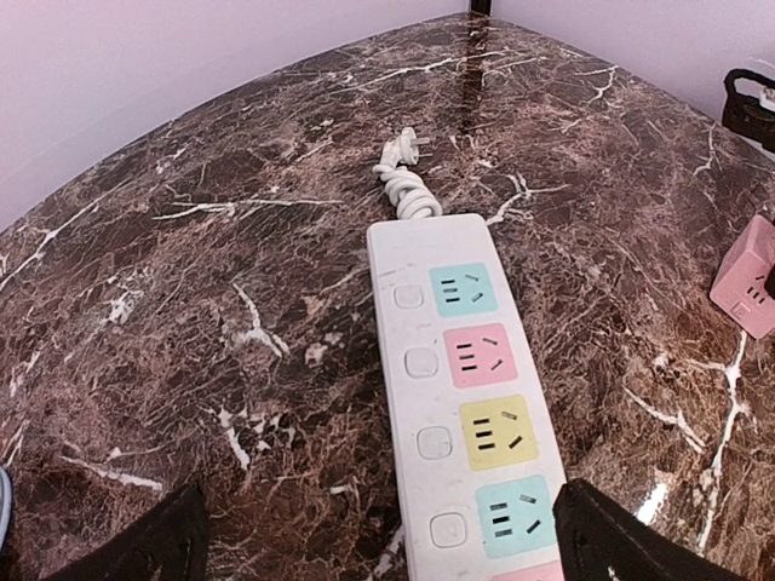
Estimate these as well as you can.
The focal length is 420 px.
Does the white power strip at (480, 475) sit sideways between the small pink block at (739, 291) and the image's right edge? no
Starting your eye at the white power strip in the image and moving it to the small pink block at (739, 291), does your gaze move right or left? right
